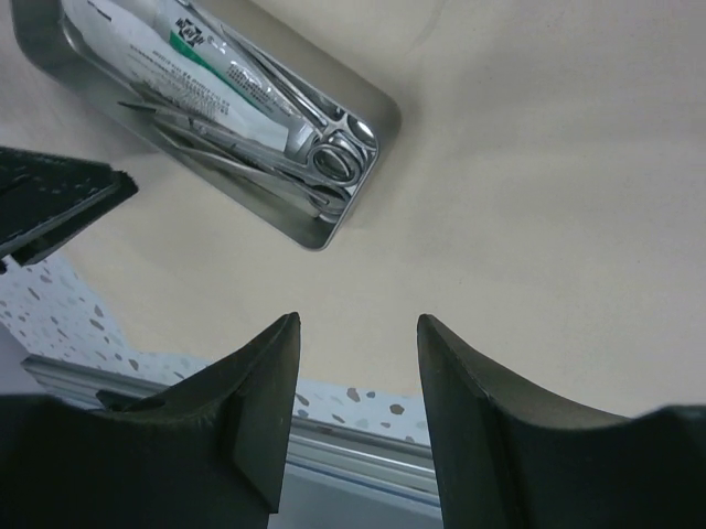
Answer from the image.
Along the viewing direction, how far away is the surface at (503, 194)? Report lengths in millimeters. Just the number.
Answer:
204
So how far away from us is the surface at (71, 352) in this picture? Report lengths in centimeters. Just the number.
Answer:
59.9
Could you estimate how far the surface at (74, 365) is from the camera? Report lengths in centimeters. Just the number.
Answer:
64.1
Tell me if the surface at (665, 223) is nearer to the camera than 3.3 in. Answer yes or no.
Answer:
no
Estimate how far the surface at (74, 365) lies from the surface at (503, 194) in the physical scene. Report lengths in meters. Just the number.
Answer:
0.684
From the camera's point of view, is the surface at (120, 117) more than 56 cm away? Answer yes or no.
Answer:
no
